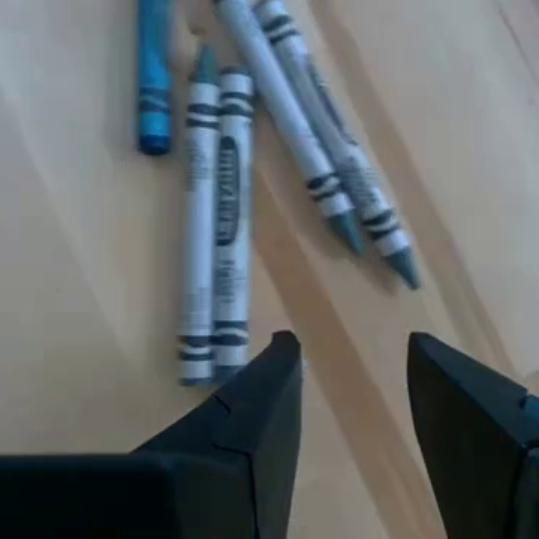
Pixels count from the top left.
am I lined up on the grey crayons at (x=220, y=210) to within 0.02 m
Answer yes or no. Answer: No
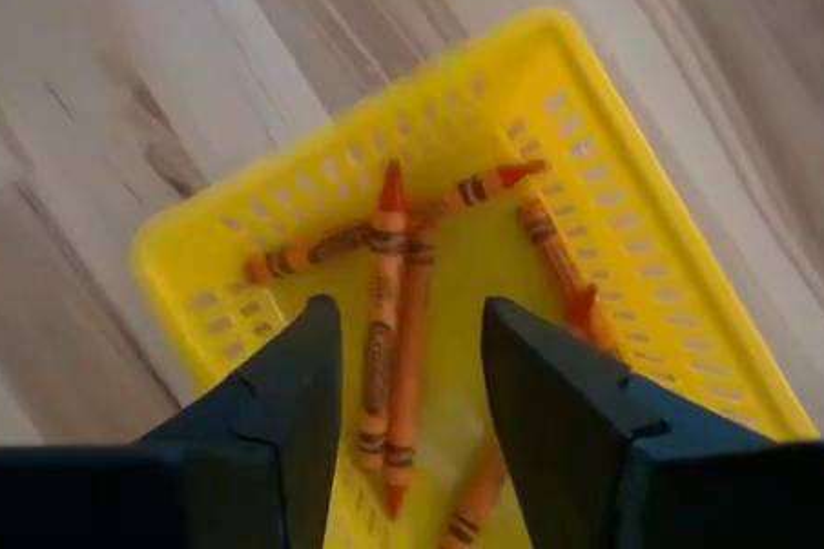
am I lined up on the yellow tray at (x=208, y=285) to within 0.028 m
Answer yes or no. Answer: No
